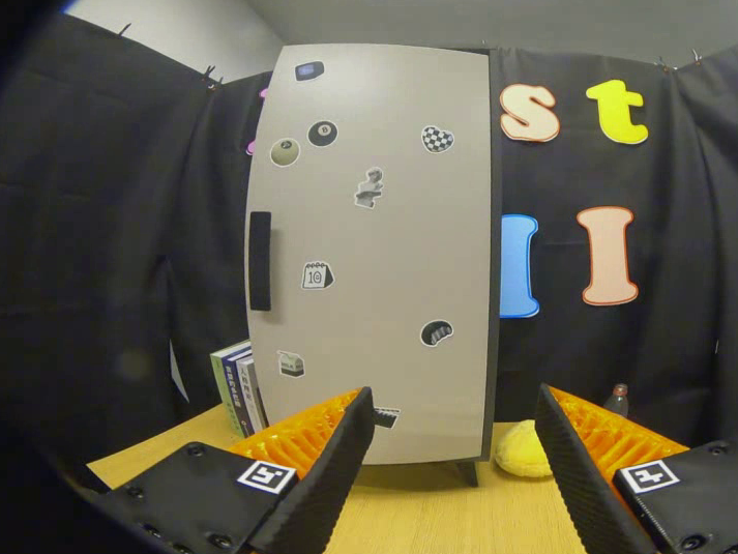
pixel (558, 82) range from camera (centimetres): 82.8
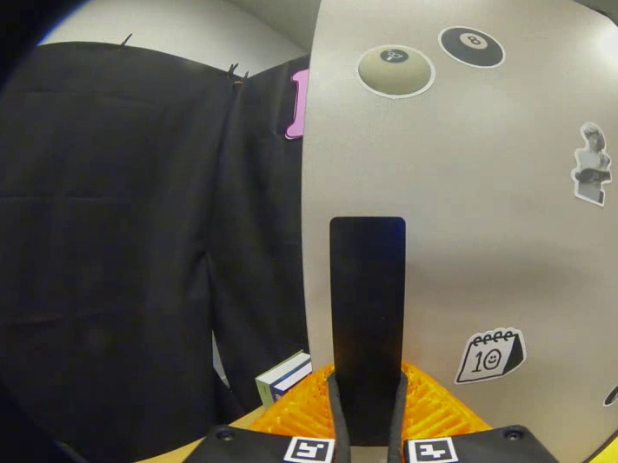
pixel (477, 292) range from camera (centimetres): 12.8
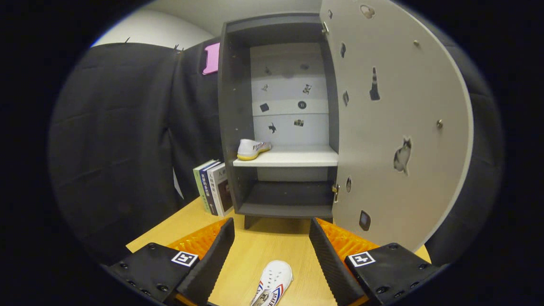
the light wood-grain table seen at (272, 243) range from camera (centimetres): 45.4
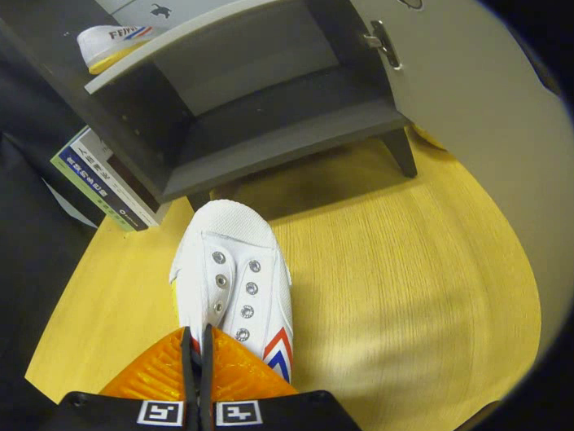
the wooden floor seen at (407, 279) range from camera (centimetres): 28.7
